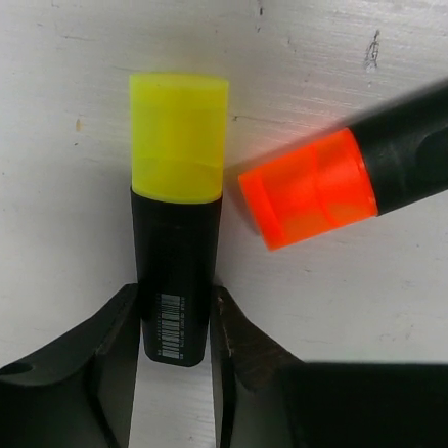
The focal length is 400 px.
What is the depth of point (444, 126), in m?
0.102
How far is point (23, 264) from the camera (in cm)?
15.5
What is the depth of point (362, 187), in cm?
11.1
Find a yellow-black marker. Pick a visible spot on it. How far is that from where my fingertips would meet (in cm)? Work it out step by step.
Where the fingertips would meet: at (176, 294), depth ≈ 14.9 cm
Yellow-black marker: at (179, 109), depth ≈ 10.2 cm
Forward = object depth - fingertip depth = 10.2 - 14.9 = -4.7 cm
Right of the fingertips ≈ 0.2 cm
Down from the fingertips ≈ -5.2 cm
Total distance = sqrt(forward^2 + right^2 + down^2) = sqrt((-4.7)^2 + 0.2^2 + (-5.2)^2) = 7.0 cm
